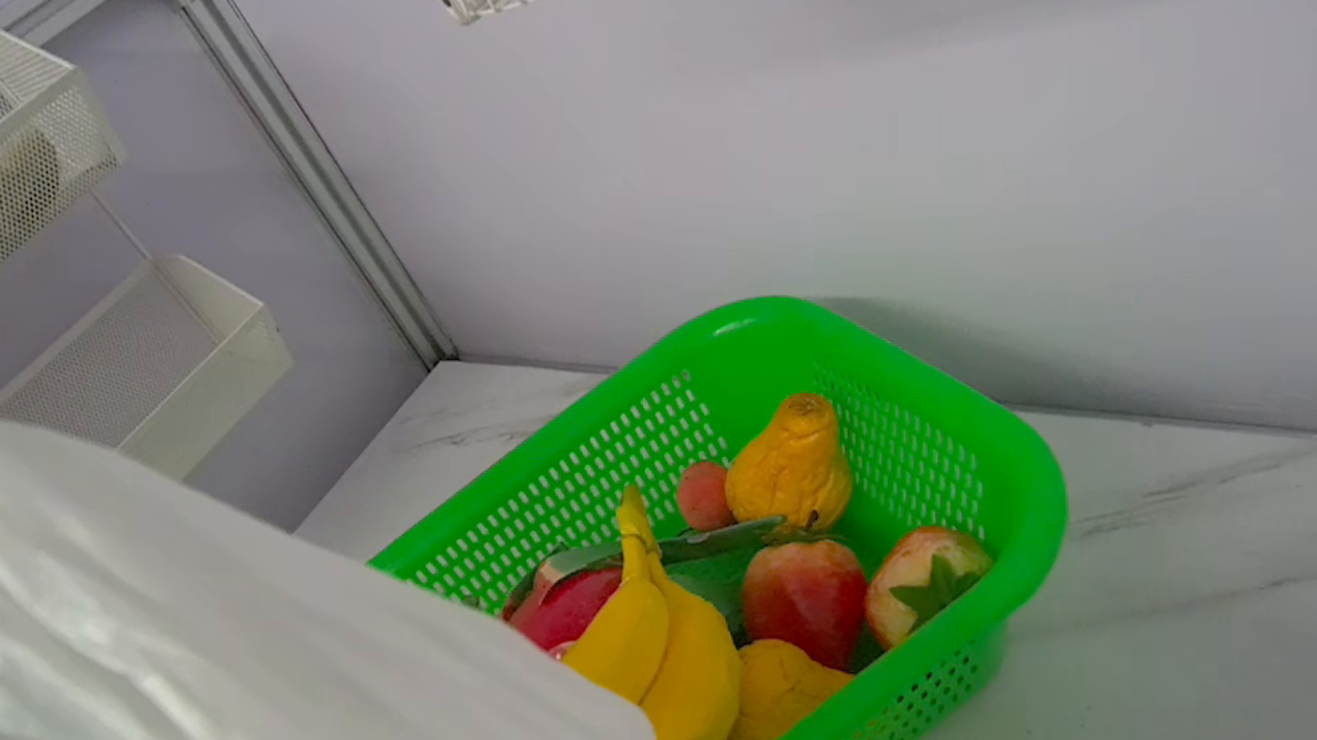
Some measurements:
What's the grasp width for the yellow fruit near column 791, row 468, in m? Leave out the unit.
0.054
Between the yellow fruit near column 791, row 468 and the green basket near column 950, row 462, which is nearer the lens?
green basket
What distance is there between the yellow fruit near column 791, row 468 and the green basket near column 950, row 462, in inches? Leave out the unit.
3.2
